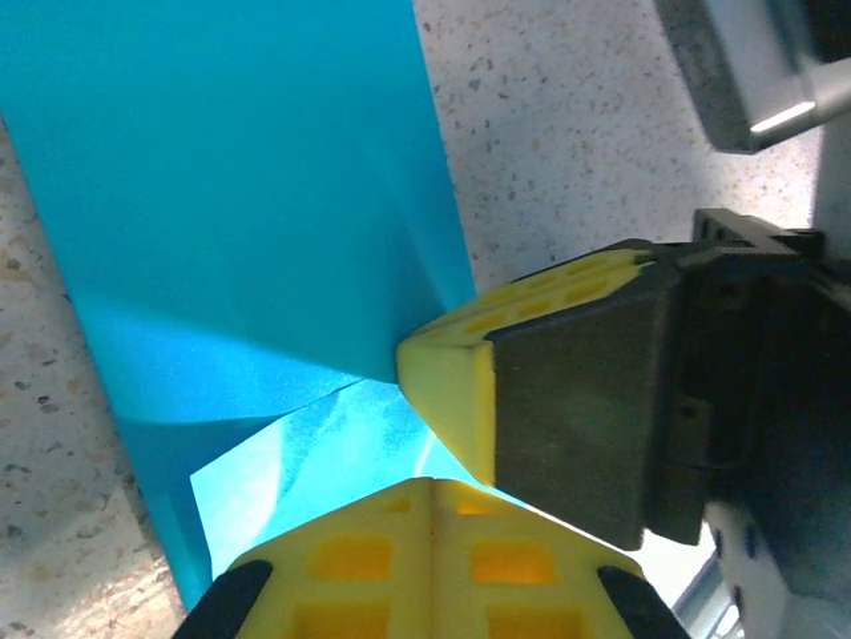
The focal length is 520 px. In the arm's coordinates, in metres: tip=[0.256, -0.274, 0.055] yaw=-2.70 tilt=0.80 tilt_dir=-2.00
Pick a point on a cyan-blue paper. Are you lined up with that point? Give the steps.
Cyan-blue paper: pixel (234, 163)
Spot straight below the gripper: (323, 458)
Error right in the picture: about -0.023 m
Error up in the picture: about 0.069 m
Picture right, in the arm's axes = (cos(yaw), sin(yaw)) = (cos(-2.70), sin(-2.70)) = (-0.904, -0.427)
Picture up, in the arm's axes = (-sin(yaw), cos(yaw)) = (0.427, -0.904)
Move = error right * picture right + error up * picture up = -0.023 * (-0.904, -0.427) + 0.069 * (0.427, -0.904) = (0.050, -0.053) m
Target = tip + move = (0.256, -0.274) + (0.050, -0.053) = (0.306, -0.327) m
Length of the move = sqrt(0.050^2 + (-0.053)^2) = 0.073 m
Lined up (within 0.02 m)? 0.073 >= 0.02, so no
